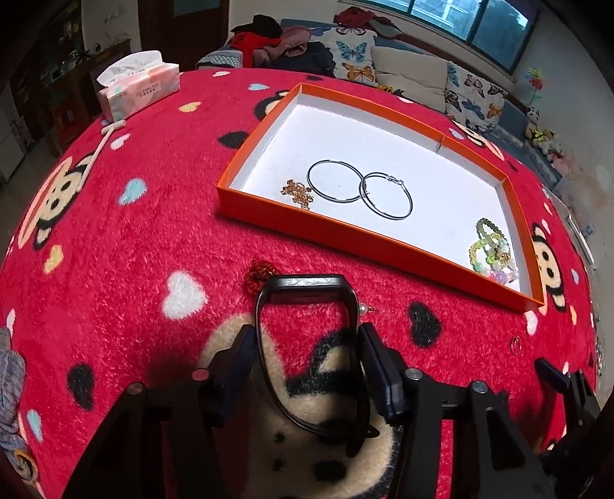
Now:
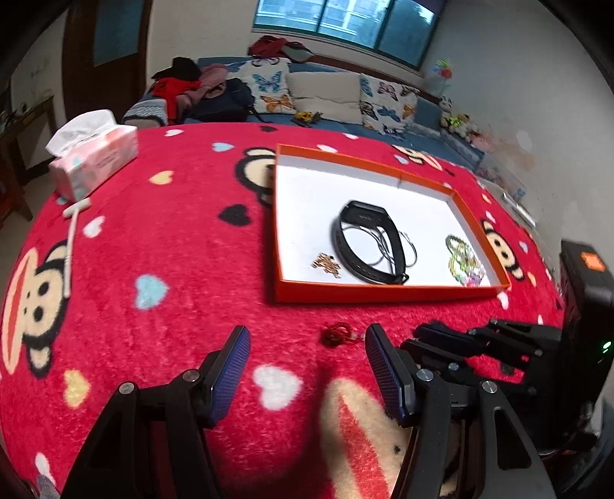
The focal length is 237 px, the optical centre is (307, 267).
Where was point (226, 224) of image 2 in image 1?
[220, 145]
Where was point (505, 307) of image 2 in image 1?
[531, 333]
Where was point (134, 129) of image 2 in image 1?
[177, 66]
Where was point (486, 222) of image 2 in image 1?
[538, 228]
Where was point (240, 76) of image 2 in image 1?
[323, 41]
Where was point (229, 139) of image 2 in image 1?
[269, 82]
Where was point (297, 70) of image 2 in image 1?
[382, 44]
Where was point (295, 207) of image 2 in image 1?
[296, 139]
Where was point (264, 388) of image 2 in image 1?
[171, 293]
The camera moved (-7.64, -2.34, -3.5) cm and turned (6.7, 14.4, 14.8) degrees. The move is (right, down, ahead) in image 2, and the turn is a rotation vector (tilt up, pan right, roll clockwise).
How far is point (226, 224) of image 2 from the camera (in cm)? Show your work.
In image 1: (220, 145)
Lens distortion: too large to triangulate
Depth ≈ 20.8 cm
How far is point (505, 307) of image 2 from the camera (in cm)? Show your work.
In image 1: (531, 333)
Lens distortion: too large to triangulate
Depth ≈ 24.0 cm
